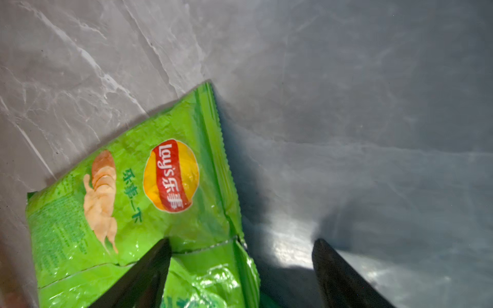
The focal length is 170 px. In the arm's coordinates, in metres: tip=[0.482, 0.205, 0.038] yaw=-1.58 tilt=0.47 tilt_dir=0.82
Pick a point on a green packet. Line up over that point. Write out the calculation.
Green packet: pixel (133, 199)
Where the gripper would land: (238, 247)
Offset right in the picture ≈ -0.068 m
Offset up in the picture ≈ 0.018 m
Picture right, in the arm's axes = (cos(yaw), sin(yaw)) = (cos(-1.58), sin(-1.58)) = (-0.009, -1.000)
Picture up, in the arm's axes = (-sin(yaw), cos(yaw)) = (1.000, -0.009)
Move = offset right × picture right + offset up × picture up = -0.068 × (-0.009, -1.000) + 0.018 × (1.000, -0.009) = (0.019, 0.068) m
New position = tip + move = (0.482, 0.205) + (0.019, 0.068) = (0.501, 0.273) m
Length of the move = √(0.019² + 0.068²) = 0.071 m
Already lined up (within 0.02 m)? 0.071 ≥ 0.02, so no
